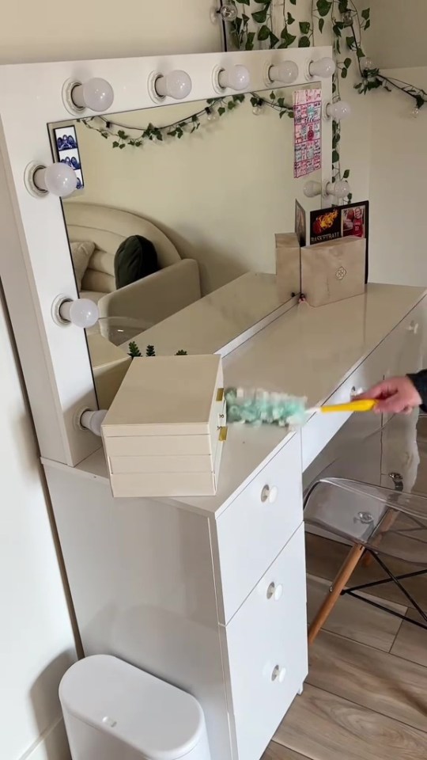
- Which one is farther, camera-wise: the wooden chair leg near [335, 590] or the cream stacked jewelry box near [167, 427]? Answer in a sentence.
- Of the wooden chair leg near [335, 590] and the cream stacked jewelry box near [167, 427], the one sitting further away is the wooden chair leg.
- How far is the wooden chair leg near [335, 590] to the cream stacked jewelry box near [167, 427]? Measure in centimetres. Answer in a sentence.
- The distance from the wooden chair leg near [335, 590] to the cream stacked jewelry box near [167, 427] is 76.6 cm.
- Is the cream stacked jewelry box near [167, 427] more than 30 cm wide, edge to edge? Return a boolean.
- False
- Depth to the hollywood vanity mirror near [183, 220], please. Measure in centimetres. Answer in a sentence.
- The depth of the hollywood vanity mirror near [183, 220] is 229.2 cm.
